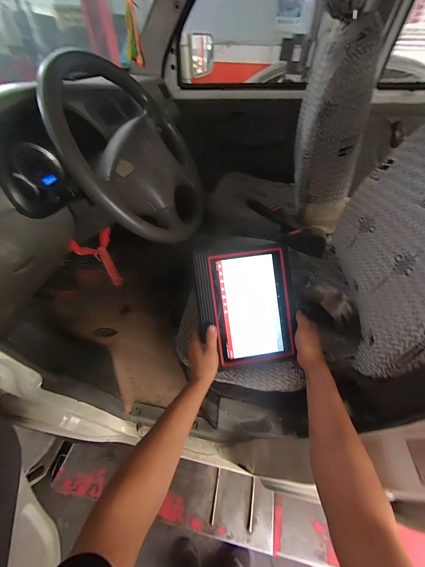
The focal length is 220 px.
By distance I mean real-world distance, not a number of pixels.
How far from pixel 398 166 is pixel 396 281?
286 mm

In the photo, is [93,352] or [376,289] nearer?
[376,289]

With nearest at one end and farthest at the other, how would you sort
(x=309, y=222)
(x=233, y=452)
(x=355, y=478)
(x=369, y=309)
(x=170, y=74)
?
(x=355, y=478) < (x=369, y=309) < (x=233, y=452) < (x=309, y=222) < (x=170, y=74)

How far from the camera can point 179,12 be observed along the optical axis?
922mm

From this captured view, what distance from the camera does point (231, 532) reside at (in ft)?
2.939

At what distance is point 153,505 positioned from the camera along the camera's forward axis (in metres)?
0.313

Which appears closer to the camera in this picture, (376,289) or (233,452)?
(376,289)

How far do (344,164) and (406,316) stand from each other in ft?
1.846

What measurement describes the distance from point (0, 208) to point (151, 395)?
2.400ft

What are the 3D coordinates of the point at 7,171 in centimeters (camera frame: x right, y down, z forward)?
(-37.0, -20.2, 40.5)

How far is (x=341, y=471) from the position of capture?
0.321 m

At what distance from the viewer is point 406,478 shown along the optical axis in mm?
350

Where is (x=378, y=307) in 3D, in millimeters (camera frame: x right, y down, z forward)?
(346, 49, 468)

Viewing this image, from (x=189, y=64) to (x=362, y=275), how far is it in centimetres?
127.5

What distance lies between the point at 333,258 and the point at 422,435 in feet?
1.762

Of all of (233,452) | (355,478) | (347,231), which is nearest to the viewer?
(355,478)

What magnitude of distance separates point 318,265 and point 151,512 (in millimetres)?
747

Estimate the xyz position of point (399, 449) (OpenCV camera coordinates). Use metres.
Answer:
(0.305, 0.269, 0.365)

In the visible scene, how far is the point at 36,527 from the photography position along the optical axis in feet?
1.698

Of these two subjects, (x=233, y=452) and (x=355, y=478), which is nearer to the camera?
(x=355, y=478)

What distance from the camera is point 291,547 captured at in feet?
2.920

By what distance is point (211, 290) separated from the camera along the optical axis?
1.588 ft

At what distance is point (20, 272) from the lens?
44.1 centimetres
